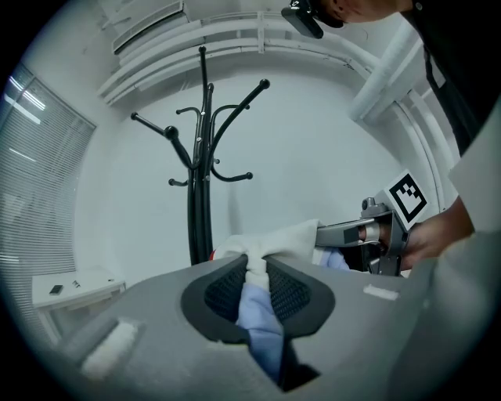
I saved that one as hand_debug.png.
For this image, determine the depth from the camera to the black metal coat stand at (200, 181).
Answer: Along the camera's viewing axis, the black metal coat stand at (200, 181) is 24.3 cm out.
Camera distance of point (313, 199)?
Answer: From where the picture was taken, point (313, 199) is about 63.2 cm away.
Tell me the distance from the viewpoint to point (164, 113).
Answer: The z-distance from the camera to point (164, 113) is 87.3 cm.
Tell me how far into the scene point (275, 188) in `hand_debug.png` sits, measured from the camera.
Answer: The range from the camera to point (275, 188) in `hand_debug.png` is 65.6 cm.
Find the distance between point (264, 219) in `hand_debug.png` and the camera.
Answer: Point (264, 219) in `hand_debug.png` has a depth from the camera of 62.5 cm.
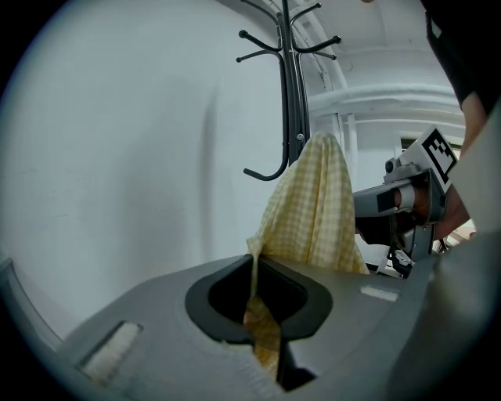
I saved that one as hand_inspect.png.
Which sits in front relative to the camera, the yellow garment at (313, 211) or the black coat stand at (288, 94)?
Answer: Between the yellow garment at (313, 211) and the black coat stand at (288, 94), the one closer to the camera is the yellow garment.
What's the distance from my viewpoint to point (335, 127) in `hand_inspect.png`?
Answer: Point (335, 127) in `hand_inspect.png` has a depth from the camera of 113.8 cm.
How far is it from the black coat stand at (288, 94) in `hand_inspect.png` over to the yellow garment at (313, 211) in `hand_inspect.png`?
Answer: In the real scene, the black coat stand at (288, 94) in `hand_inspect.png` and the yellow garment at (313, 211) in `hand_inspect.png` are separated by 24.4 cm, point to point.
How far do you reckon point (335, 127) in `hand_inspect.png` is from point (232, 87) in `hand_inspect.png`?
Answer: The distance separating point (335, 127) in `hand_inspect.png` and point (232, 87) in `hand_inspect.png` is roughly 128.6 cm.
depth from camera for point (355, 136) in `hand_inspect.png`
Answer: The camera's distance to point (355, 136) in `hand_inspect.png` comes out to 100.4 cm.
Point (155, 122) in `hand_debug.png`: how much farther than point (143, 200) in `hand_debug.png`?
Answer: Taking point (143, 200) in `hand_debug.png` as the reference, point (155, 122) in `hand_debug.png` is farther away by 17.2 cm.
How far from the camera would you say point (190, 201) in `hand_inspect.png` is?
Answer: The camera's distance to point (190, 201) in `hand_inspect.png` comes out to 46.3 cm.
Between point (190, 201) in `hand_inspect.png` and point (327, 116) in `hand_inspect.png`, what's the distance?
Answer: A straight line from point (190, 201) in `hand_inspect.png` to point (327, 116) in `hand_inspect.png` would be 177.5 cm long.
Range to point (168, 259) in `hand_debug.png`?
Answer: The camera sees point (168, 259) in `hand_debug.png` at a depth of 59.7 cm.
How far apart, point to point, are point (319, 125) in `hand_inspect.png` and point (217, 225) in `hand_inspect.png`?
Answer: Measured in 3D, the distance from point (319, 125) in `hand_inspect.png` to point (217, 225) in `hand_inspect.png` is 186.1 cm.
